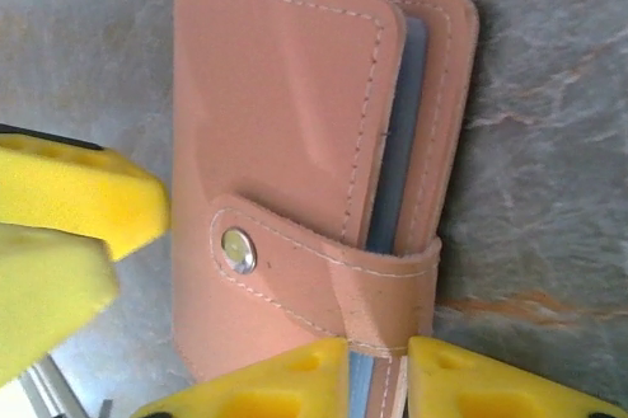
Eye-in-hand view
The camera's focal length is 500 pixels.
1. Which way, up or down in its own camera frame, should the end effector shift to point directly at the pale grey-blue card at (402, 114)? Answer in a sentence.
To aim directly at the pale grey-blue card at (402, 114), the end effector must shift, in its own camera frame, up.
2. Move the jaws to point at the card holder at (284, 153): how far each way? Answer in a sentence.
To line the gripper up with the card holder at (284, 153), it should move 0.7 inches left and 1.4 inches up.
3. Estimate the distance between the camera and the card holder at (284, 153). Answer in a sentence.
Seen from the camera, the card holder at (284, 153) lies at a depth of 3.7 inches.
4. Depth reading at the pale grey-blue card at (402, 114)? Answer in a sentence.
The pale grey-blue card at (402, 114) is at a depth of 3.2 inches.
